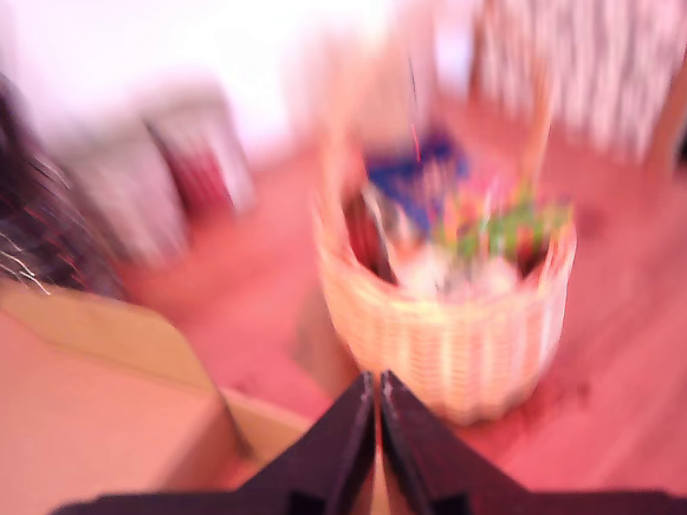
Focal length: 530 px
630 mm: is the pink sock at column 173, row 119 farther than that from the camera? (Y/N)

I can't spot any pink sock.

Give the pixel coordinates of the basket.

column 445, row 325

